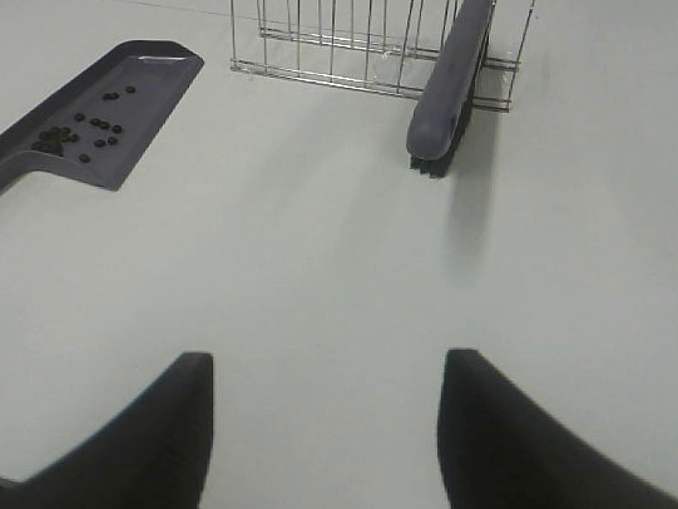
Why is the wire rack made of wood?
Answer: The rack isn't wooden; it's made of thin, shiny metal wire.
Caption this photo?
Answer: Gripper over a pale surface with cleaning tools
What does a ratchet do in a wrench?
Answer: It lets the handle swing back without turning the fastener the other way.
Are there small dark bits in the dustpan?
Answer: Yes, several.
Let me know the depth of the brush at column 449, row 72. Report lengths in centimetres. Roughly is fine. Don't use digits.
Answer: Forty-five centimetres
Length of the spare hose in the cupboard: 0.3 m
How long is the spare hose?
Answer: 0.3 m
